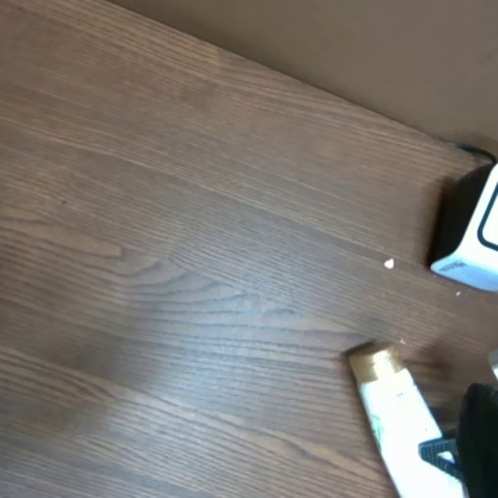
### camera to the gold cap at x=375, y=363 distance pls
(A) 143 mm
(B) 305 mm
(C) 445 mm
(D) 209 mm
(C) 445 mm

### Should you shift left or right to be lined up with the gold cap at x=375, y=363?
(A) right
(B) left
(A) right

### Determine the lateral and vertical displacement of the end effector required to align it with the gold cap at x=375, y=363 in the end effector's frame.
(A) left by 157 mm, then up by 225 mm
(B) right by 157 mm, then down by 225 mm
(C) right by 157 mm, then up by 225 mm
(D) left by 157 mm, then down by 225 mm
(B) right by 157 mm, then down by 225 mm

